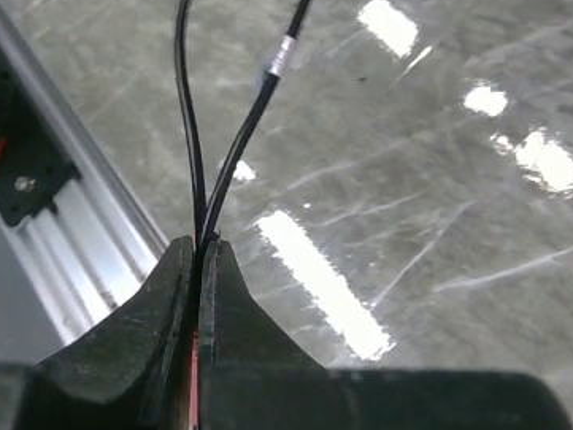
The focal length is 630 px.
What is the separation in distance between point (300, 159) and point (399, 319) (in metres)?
0.105

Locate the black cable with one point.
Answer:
(181, 35)

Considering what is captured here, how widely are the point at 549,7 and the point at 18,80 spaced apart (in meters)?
0.373

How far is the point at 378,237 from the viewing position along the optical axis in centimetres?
34.2

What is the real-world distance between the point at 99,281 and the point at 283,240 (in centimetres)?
13.3

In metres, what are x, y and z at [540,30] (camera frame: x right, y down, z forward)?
(0.129, -0.094, 0.325)

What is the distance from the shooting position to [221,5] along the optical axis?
40.5 centimetres

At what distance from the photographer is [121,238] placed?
406 millimetres

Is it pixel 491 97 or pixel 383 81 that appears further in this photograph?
pixel 383 81

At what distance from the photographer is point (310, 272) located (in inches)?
13.92

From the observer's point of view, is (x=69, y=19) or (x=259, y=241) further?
(x=69, y=19)

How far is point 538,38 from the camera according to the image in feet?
1.067

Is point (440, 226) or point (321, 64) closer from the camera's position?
point (440, 226)

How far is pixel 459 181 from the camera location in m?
0.330

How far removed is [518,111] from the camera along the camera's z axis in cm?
32.4

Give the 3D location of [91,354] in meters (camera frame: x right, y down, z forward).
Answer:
(-0.025, 0.018, 0.079)

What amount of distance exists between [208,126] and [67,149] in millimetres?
117

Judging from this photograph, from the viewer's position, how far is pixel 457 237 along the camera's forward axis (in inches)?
12.85
